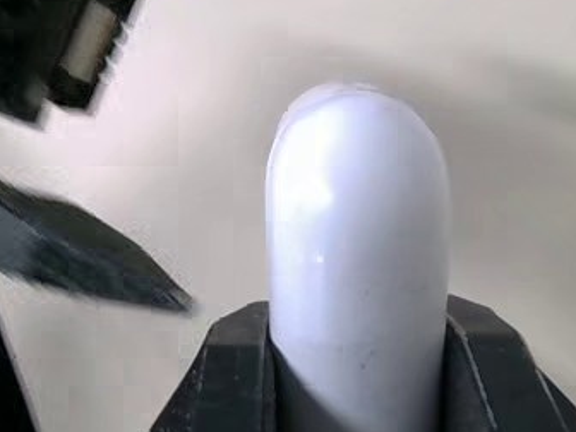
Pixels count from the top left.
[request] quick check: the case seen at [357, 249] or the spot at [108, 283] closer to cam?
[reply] The case seen at [357, 249].
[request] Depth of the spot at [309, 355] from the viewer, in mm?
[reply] Roughly 74 mm.
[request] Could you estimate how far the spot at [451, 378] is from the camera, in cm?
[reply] Roughly 8 cm.
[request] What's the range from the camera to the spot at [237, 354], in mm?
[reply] Roughly 75 mm.
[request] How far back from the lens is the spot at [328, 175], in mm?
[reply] Roughly 72 mm.
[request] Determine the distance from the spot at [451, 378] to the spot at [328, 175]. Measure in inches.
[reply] Roughly 1 in.
